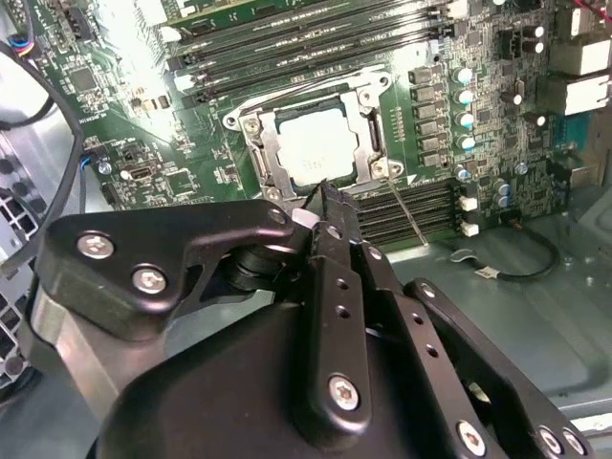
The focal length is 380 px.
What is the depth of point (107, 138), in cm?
23.3
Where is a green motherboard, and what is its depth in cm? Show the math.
Location: (207, 100)
Opposite edges: (82, 124), (588, 124)
Span in pixels = 588 - 82 = 506 px
True span: about 30.6 cm
Distance = focal length * true span / span in pixels = 380 * 30.6 / 506 = 23.0 cm
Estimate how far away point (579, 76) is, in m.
0.200
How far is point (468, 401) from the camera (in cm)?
7.3
